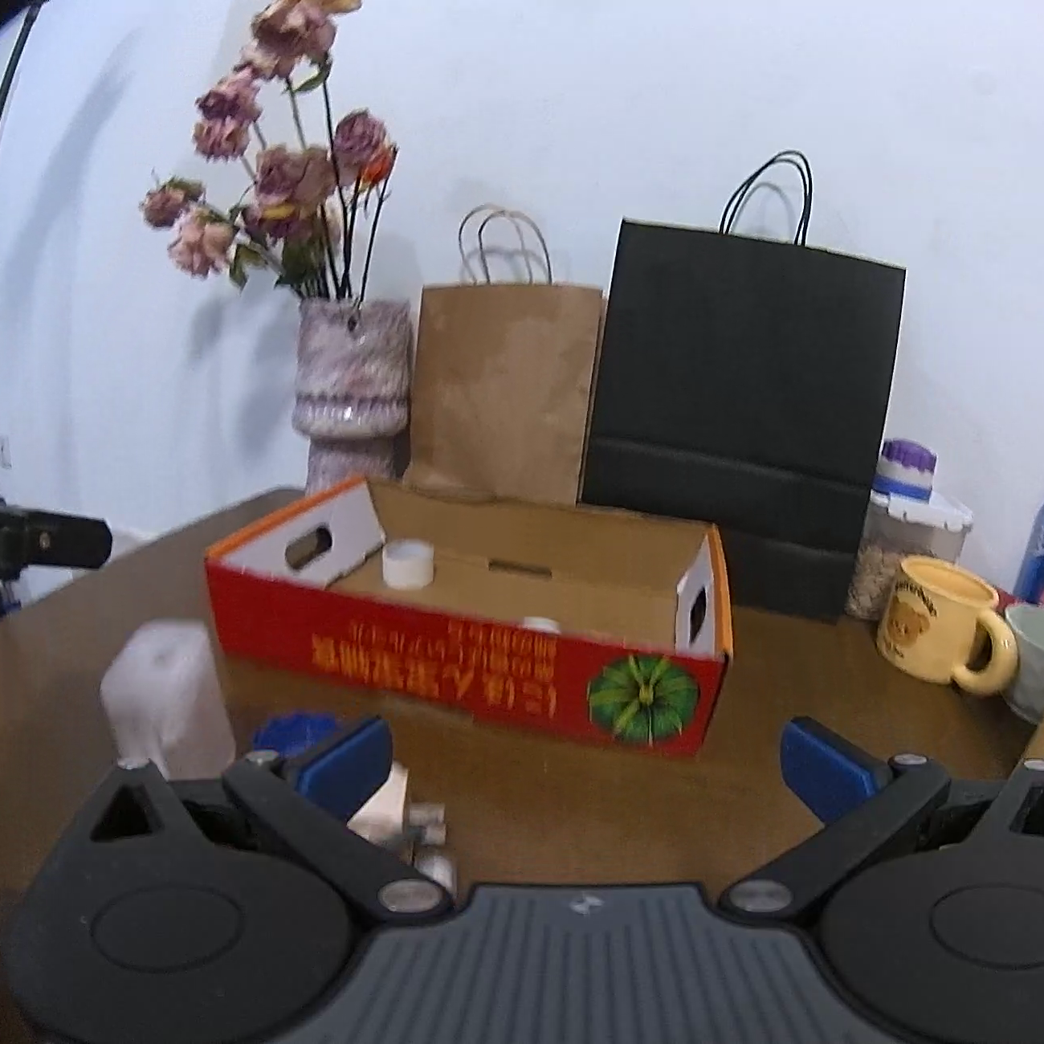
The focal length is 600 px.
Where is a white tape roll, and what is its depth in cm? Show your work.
Position in the image: (409, 560)
Opposite edges: (381, 565), (434, 565)
Size in pixels = 434 − 381 = 53 px
Physical size ≈ 4.5 cm
Depth = focal length × physical size / size in pixels = 600 × 4.5 / 53 = 50.9 cm
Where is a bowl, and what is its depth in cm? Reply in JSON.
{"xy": [1041, 659], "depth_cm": 35.3}
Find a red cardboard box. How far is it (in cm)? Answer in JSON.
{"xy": [467, 667], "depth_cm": 32.0}
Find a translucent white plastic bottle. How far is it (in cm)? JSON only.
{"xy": [166, 699], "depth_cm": 19.2}
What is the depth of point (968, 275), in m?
0.469
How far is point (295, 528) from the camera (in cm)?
42.4
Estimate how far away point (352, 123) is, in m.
0.380
